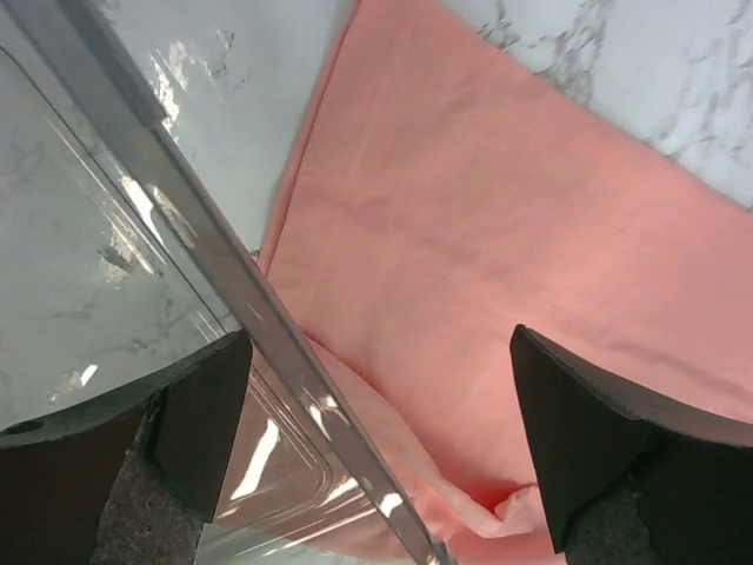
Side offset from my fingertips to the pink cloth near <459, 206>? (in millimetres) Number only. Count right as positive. 40
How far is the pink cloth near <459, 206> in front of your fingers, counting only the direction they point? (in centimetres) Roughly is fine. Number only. 9
